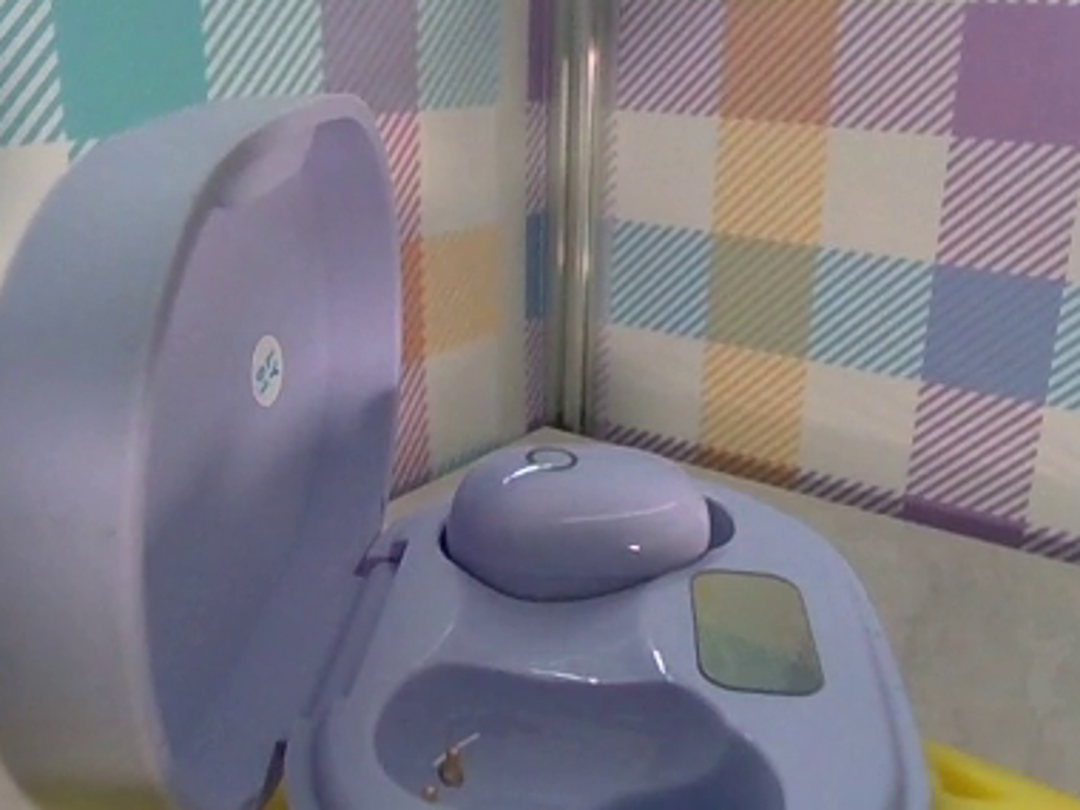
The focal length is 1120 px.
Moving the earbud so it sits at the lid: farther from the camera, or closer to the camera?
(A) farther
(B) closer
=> B
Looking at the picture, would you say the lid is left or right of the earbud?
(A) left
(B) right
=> A
